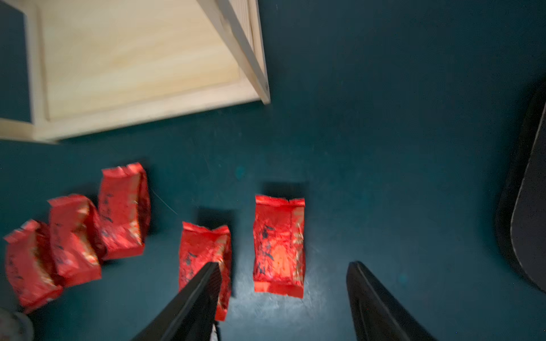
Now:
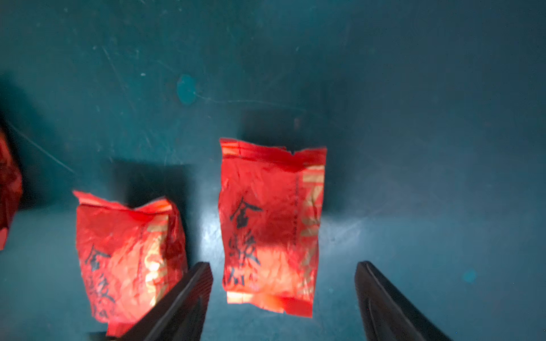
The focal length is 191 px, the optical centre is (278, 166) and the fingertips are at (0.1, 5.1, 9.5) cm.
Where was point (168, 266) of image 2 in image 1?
[224, 264]
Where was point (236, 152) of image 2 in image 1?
[262, 201]
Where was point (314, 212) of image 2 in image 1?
[300, 230]
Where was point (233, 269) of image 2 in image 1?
[259, 263]
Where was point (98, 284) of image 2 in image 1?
[187, 273]
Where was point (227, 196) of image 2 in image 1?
[258, 223]
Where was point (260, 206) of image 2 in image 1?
[274, 228]
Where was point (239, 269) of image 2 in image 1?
[262, 263]
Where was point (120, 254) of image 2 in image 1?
[202, 255]
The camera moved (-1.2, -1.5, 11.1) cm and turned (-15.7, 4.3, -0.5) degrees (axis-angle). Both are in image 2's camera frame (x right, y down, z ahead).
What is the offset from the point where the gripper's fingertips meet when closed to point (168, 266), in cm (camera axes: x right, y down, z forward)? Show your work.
Same point in image 1: (224, 264)
Lens distortion: small
Corrected for the turn = (224, 264) rotated by (15.7, -4.3, 0.5) degrees = (213, 206)
Parallax in y = 206 - 266 = -60 px
Pixels from centre = 206 - 166 = 40 px
Depth = (focal length * move down - pixels from centre * move ahead) / parallax = (191 * (-1.5) - 40 * 11.1) / (-60) = (-286.5 - 444) / (-60) = -730.5 / (-60) = 12.2 cm
Right of the camera: about -7.1 cm
Down from the camera: about 6.0 cm
From the fingertips = (right, down, depth) - fingertips = (-7.1, 6.0, 12.2) - (0.1, 5.1, 9.5) = (-7.2, 0.9, 2.7) cm
Between the fingers? no
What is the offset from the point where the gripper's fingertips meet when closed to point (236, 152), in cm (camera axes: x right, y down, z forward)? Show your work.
Same point in image 1: (262, 201)
Lens distortion: small, but non-square pixels can throw off triangulation
Depth by eye: about 9.5 cm
Right of the camera = (x - centre x) * depth / focal length = (236 - 278) * 9.5 / 191 = -2.1 cm
Down from the camera = (y - centre y) * depth / focal length = (152 - 166) * 9.5 / 191 = -0.7 cm
From the fingertips = (right, down, depth) - fingertips = (-2.1, -0.7, 9.5) - (0.1, 5.1, 9.5) = (-2.2, -5.8, 0.0) cm
Between the fingers? no
